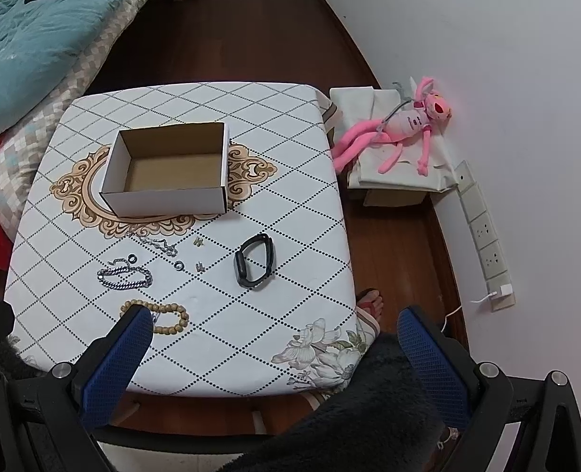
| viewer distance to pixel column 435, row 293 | 884 millimetres |
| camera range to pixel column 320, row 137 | 504 millimetres |
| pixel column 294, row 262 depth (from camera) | 404 millimetres |
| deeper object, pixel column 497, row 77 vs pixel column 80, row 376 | pixel column 497, row 77 |
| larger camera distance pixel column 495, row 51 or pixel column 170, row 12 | pixel column 170, row 12 |
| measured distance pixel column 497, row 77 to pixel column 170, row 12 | 1998 millimetres |
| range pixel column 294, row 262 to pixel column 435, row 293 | 697 millimetres |
